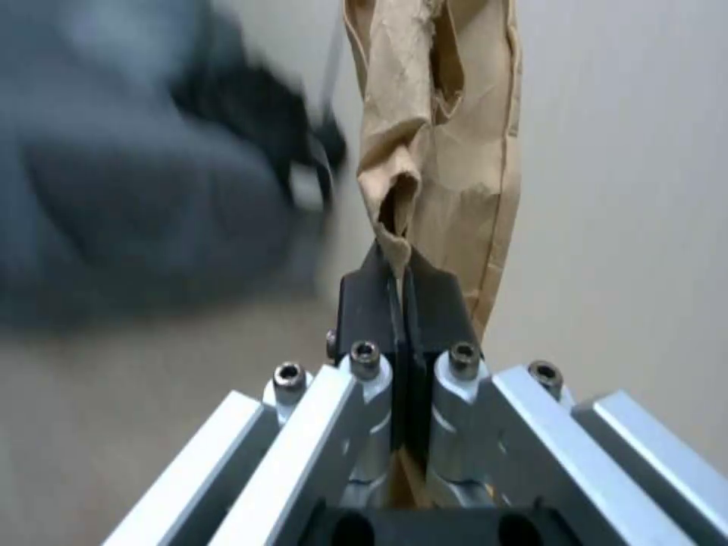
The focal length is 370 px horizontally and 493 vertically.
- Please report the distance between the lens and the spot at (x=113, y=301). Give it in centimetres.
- roughly 69.3 cm
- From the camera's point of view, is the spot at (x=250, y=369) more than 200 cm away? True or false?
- false
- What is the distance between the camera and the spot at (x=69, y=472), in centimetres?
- roughly 44.4 cm
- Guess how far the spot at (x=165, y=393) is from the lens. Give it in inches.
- roughly 23.3 in
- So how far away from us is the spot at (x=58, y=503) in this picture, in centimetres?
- roughly 41.2 cm
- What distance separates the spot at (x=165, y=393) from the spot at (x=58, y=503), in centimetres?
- roughly 18.8 cm
